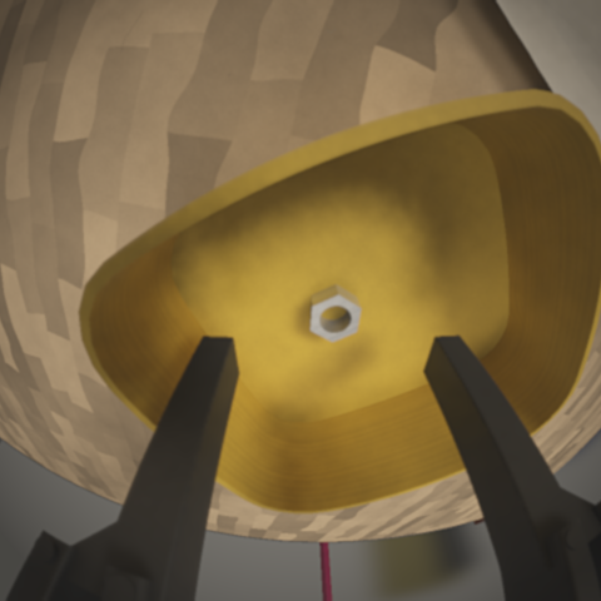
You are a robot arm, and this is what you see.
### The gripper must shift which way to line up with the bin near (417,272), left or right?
Hmm, right.

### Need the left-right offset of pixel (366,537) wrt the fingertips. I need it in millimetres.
Looks like 75mm to the right.

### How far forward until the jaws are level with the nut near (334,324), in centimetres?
That'd be 2.4cm.

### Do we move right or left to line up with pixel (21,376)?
The answer is left.

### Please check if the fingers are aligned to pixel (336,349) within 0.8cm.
no

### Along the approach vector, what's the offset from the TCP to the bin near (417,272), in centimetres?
2.8cm from the fingertips.

